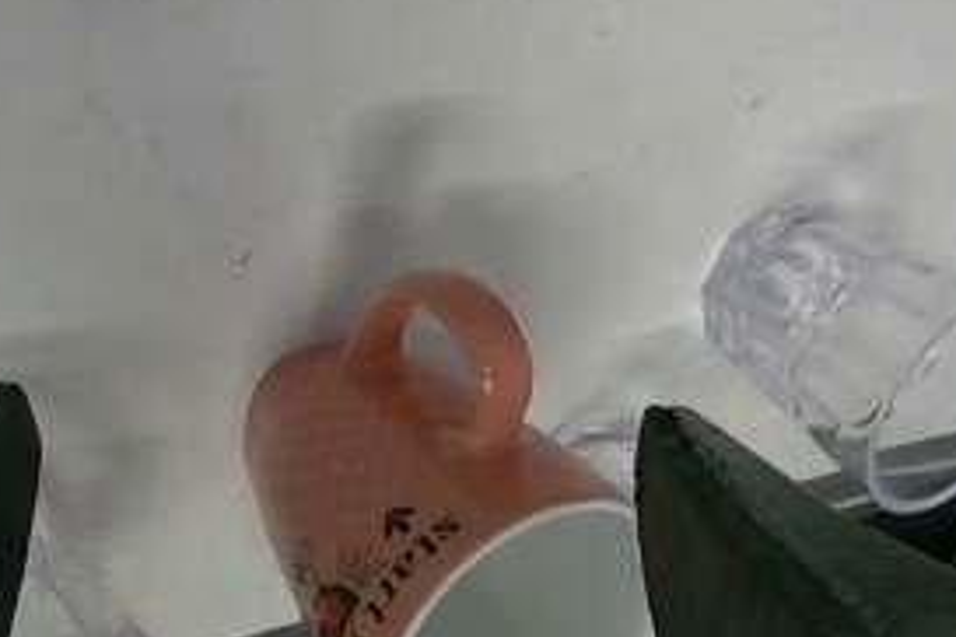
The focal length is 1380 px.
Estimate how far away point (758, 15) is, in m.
0.345
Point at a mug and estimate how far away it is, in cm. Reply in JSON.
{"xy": [456, 554], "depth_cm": 24.6}
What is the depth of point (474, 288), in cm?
26.2
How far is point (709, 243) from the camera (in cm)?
37.5
